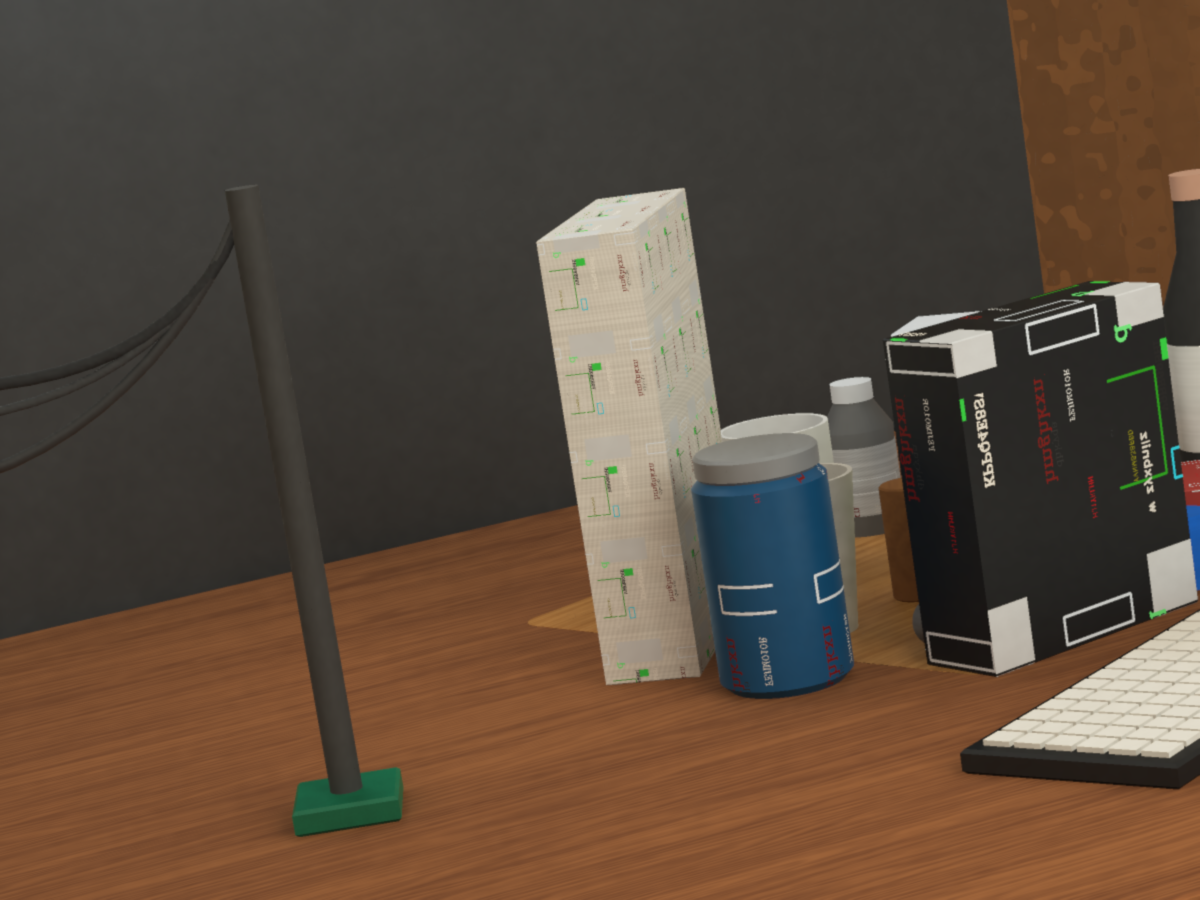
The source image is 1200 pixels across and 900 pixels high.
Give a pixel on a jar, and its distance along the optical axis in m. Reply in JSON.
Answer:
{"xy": [771, 566], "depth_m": 1.861}

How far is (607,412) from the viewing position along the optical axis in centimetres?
193.2

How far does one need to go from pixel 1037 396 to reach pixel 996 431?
0.04 meters

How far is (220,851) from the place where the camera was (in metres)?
1.75

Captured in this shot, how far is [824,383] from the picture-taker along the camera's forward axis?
2616 millimetres

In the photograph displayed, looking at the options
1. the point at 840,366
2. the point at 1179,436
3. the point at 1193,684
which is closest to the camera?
the point at 1193,684

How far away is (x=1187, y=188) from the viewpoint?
7.073 ft

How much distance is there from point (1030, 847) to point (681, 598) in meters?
0.44

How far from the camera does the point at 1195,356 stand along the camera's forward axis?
2166 millimetres

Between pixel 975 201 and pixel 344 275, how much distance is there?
0.56 metres

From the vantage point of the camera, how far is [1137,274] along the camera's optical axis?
540.3cm

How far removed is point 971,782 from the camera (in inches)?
65.61

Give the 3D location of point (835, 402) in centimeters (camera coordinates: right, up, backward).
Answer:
(16.9, 3.4, -226.3)

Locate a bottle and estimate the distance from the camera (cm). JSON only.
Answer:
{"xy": [863, 448], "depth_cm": 225.0}

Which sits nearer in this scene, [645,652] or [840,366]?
[645,652]

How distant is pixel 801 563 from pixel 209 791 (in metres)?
0.38

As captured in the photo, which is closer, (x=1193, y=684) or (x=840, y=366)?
(x=1193, y=684)

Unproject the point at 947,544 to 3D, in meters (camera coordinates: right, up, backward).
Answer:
(0.205, -0.056, -1.862)

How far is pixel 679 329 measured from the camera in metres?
2.01
